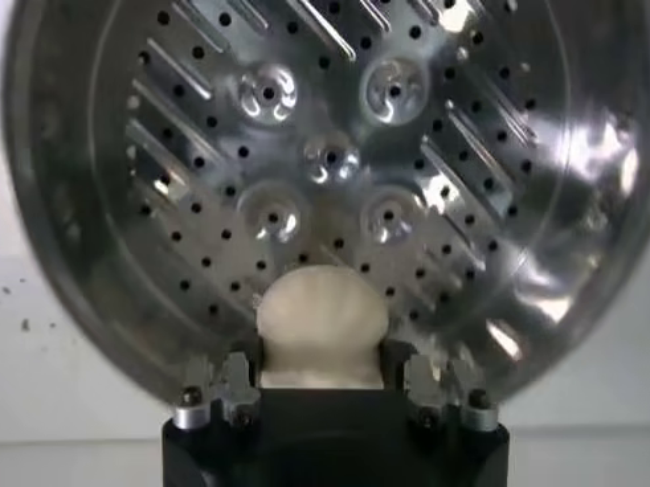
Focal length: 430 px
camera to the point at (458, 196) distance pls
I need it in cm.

27.3

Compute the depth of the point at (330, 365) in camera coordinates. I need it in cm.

21.9

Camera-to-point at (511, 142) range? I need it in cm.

26.5

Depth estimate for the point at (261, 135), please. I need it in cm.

25.4

